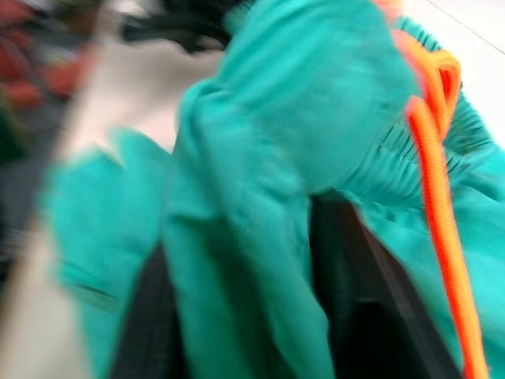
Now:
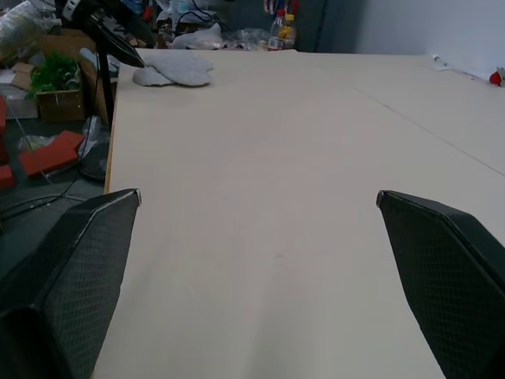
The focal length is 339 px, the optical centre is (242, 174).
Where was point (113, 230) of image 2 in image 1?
on the gripper
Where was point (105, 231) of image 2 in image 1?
on the gripper
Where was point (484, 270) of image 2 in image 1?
on the gripper
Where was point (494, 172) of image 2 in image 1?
out of view
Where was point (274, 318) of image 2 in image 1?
out of view
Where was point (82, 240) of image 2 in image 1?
on the gripper
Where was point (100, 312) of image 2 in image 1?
on the gripper
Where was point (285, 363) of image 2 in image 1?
out of view
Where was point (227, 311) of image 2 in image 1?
out of view
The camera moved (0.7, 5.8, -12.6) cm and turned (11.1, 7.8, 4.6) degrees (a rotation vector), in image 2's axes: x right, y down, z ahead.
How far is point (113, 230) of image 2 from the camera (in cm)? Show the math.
In image 1: it moves with the camera, so can't triangulate
Depth by eye ≈ 8.2 cm
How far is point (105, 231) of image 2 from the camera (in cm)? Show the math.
In image 1: it moves with the camera, so can't triangulate
Depth by eye ≈ 7.7 cm
